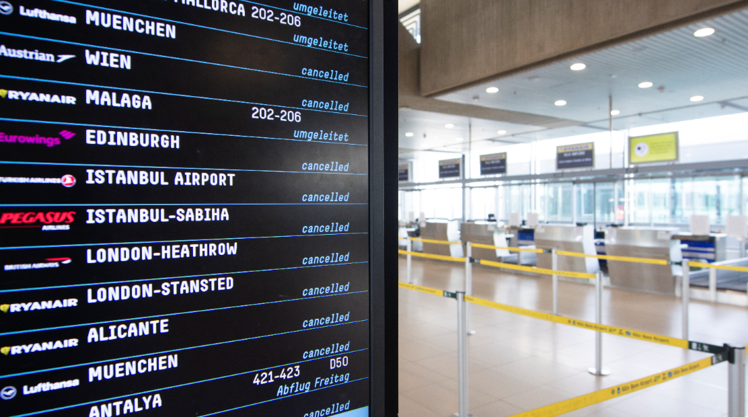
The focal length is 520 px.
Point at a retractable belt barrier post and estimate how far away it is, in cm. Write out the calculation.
Pixel: (599, 334)
Endpoints: (599, 270), (599, 376)
Apparent size = 376 − 270 = 106 px
True size ≈ 98.9 cm
Distance from the camera = focal length × true size / apparent size = 520 × 98.9 / 106 = 485.2 cm
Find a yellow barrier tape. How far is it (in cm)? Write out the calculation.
Pixel: (580, 323)
Endpoints: (465, 300), (687, 346)
Apparent size = √((687 − 465)² + (346 − 300)²) = 227 px
True size ≈ 165.3 cm
Distance from the camera = focal length × true size / apparent size = 520 × 165.3 / 227 = 378.7 cm
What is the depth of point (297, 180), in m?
2.02
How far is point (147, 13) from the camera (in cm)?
188.1
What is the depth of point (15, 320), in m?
1.76
